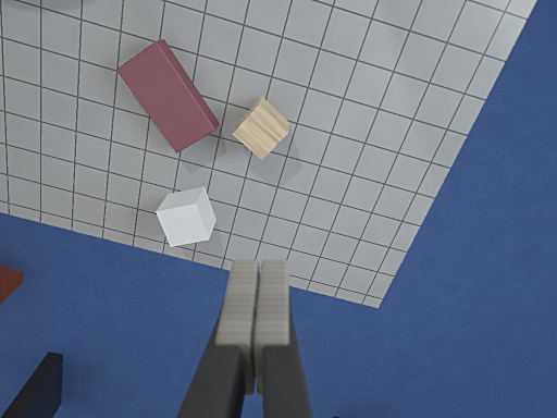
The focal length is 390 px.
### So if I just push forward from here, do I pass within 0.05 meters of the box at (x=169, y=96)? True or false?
False

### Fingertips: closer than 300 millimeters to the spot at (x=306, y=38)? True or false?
True

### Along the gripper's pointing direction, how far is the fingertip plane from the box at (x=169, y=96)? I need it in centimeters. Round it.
21 centimeters

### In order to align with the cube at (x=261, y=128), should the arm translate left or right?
Left

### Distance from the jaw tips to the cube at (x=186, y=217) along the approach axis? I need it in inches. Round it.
8 inches

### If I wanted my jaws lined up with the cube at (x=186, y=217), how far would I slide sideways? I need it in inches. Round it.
Left by 3 inches

